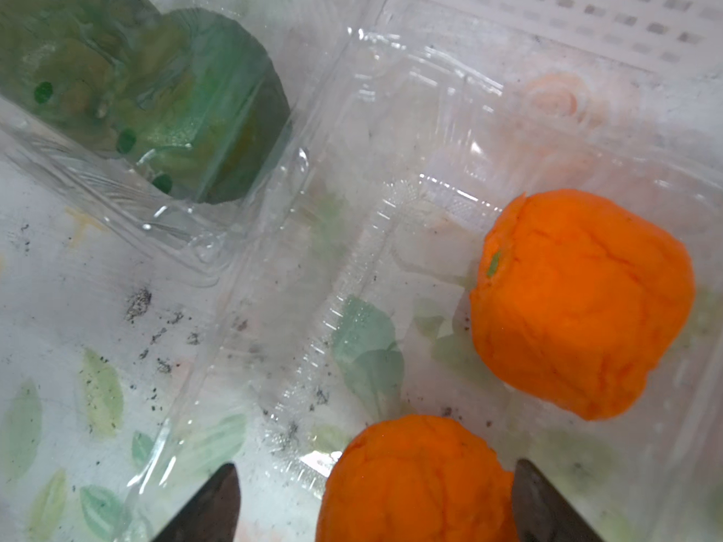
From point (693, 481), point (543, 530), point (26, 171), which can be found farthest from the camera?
point (26, 171)

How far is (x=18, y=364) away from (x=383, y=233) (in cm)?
20.5

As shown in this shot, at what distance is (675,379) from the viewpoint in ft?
0.449

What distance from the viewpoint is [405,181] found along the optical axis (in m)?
0.169

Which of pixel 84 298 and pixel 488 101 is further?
pixel 84 298

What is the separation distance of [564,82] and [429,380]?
0.135 metres

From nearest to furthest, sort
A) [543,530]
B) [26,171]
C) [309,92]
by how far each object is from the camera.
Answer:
[543,530]
[309,92]
[26,171]

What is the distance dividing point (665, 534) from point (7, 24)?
11.79 inches

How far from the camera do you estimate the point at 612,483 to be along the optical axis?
5.41 inches

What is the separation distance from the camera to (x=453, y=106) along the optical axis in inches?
6.61

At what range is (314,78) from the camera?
185 millimetres

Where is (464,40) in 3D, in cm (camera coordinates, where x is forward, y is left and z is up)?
(17.0, -4.9, 10.1)

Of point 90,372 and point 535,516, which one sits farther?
point 90,372

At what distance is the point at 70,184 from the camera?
0.210 meters

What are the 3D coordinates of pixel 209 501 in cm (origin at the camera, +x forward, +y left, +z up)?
(8.0, 3.2, -4.6)

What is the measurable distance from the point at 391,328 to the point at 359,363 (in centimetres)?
2.0

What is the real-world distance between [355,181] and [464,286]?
0.222 feet

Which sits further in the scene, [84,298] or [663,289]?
[84,298]

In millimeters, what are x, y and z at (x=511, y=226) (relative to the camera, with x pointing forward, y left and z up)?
(120, -50, 14)

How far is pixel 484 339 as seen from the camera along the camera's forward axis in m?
0.122

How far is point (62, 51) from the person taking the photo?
0.454 feet

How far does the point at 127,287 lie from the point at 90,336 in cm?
3.1

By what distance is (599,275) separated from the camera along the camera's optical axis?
10.5 cm
